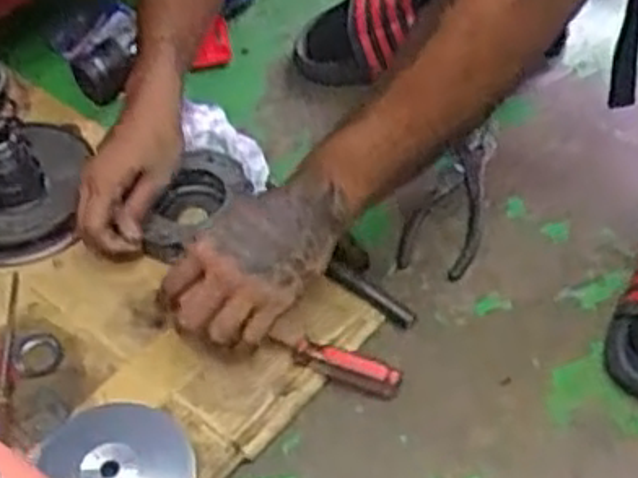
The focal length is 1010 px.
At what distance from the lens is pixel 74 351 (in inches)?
32.97

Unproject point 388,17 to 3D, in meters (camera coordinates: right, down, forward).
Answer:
(0.069, -0.221, 1.009)

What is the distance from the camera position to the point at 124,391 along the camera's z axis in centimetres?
80.5

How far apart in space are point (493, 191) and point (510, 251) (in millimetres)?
66

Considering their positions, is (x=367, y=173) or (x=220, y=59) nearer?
(x=367, y=173)

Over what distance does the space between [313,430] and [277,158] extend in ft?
1.183

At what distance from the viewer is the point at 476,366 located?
82.2cm

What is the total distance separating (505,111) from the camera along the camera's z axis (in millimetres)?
996

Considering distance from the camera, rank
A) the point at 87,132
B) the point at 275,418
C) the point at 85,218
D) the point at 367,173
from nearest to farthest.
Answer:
1. the point at 367,173
2. the point at 275,418
3. the point at 85,218
4. the point at 87,132

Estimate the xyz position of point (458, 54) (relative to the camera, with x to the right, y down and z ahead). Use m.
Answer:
(0.092, -0.122, 0.671)

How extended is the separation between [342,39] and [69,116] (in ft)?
0.982

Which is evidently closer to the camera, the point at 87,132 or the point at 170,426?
the point at 170,426

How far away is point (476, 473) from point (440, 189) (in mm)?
293

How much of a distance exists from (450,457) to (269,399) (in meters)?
0.146

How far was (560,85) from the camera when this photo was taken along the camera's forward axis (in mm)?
1024

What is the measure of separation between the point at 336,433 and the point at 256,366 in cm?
8.4

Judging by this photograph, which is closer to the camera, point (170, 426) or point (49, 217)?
point (170, 426)

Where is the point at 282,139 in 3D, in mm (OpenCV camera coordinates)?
(-38, -103, 1038)

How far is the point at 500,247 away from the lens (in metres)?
0.906

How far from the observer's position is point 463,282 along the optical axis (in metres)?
0.885

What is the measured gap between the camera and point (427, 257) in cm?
91.0

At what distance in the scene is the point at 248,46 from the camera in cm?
108.9

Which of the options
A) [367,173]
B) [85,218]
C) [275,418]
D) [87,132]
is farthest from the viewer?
[87,132]
